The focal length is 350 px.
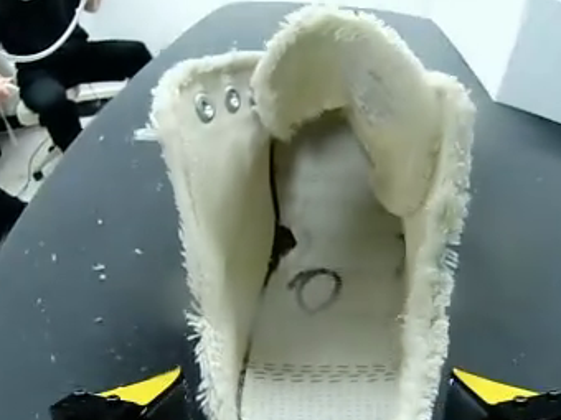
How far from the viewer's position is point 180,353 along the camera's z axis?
5.53 inches

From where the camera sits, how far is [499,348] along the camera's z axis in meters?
0.135

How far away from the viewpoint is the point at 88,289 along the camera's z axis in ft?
0.539

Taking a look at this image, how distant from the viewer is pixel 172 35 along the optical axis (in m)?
1.438

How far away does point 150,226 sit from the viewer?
19.3 cm

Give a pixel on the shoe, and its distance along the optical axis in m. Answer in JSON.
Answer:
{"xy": [320, 262], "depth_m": 0.161}

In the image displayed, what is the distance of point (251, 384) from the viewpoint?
12.1 centimetres

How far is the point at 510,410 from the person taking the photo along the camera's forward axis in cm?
6.0

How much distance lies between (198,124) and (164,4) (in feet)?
5.238

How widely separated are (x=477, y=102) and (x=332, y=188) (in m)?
0.230

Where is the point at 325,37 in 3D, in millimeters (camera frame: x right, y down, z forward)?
(12, -54, 98)

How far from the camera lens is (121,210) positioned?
8.02 inches

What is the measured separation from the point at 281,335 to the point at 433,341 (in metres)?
0.067

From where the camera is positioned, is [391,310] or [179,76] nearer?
[179,76]

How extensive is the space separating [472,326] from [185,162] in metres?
0.147

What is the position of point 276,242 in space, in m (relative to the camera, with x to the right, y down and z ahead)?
(-0.002, 0.016, 0.171)

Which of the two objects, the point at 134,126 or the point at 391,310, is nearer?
the point at 391,310

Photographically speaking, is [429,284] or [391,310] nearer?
[429,284]
